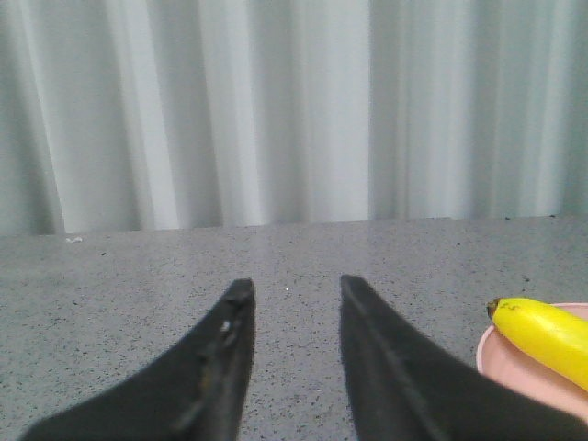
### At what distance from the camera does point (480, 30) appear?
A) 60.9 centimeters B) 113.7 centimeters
A

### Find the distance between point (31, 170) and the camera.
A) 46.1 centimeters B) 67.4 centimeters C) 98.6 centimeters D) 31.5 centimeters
B

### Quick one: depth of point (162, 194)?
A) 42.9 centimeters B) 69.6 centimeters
B

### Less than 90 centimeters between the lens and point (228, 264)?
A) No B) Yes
B

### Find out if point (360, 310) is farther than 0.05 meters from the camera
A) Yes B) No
A

